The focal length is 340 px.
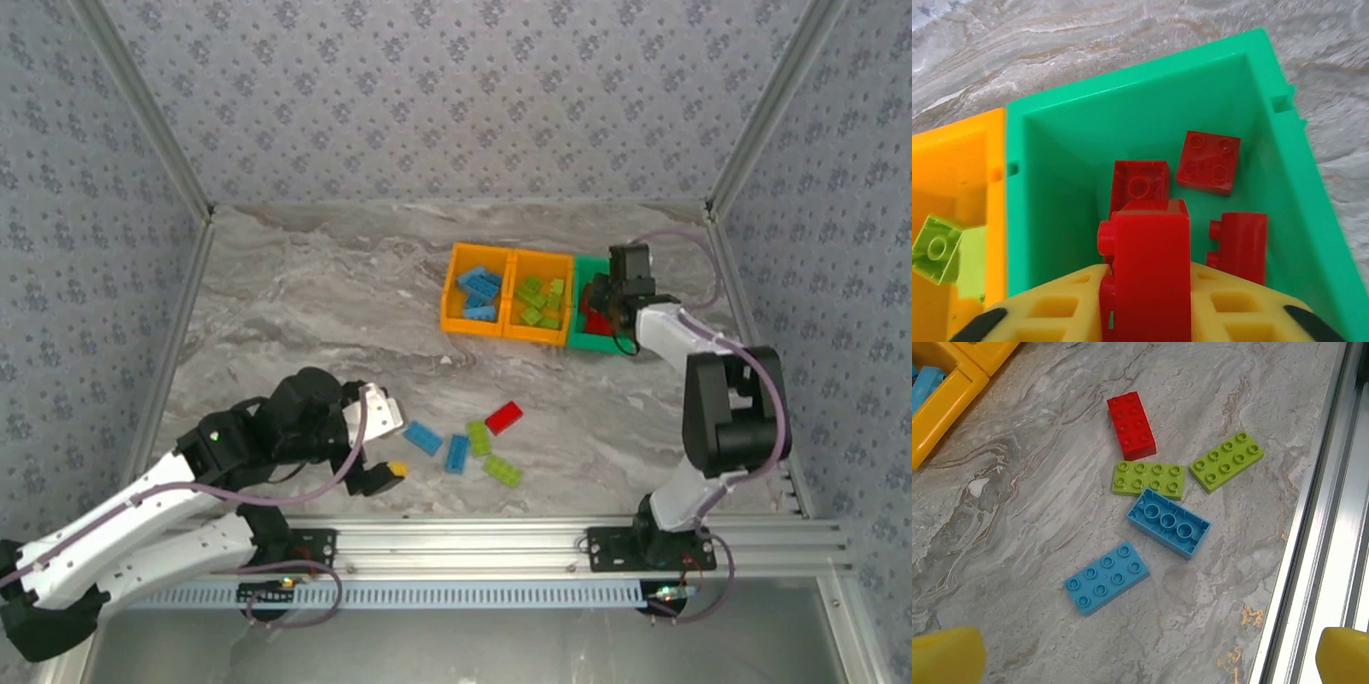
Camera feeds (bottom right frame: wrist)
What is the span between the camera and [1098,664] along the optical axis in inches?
10.35

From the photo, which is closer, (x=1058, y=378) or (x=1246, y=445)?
(x=1246, y=445)

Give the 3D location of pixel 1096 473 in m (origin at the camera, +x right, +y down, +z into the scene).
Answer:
(-0.043, -0.038, 0.324)

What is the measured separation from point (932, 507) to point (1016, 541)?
99 mm

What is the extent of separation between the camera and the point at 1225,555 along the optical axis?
11.16 inches

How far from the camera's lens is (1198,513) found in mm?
300

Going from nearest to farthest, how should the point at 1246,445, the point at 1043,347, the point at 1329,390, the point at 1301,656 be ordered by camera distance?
the point at 1301,656 → the point at 1246,445 → the point at 1329,390 → the point at 1043,347

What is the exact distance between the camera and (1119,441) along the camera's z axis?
31.4 centimetres

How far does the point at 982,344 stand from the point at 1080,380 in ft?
0.331

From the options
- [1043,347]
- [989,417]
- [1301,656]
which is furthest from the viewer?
[1043,347]

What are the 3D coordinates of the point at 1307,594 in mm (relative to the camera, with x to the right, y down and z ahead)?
(136, 66, 267)

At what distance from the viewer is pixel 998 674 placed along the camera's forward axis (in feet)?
0.878

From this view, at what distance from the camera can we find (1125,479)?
0.998 ft

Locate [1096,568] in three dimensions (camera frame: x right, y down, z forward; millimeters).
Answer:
(-36, 45, 272)

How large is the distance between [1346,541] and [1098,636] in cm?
22.2

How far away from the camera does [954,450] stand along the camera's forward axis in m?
0.352

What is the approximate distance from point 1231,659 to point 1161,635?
0.057m

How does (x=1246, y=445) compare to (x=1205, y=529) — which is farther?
(x=1246, y=445)

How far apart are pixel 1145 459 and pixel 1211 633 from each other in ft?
0.550

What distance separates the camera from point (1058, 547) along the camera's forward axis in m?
0.302

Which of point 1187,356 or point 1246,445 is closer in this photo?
point 1246,445

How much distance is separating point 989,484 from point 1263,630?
28.4cm

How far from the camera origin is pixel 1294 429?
32.0 cm
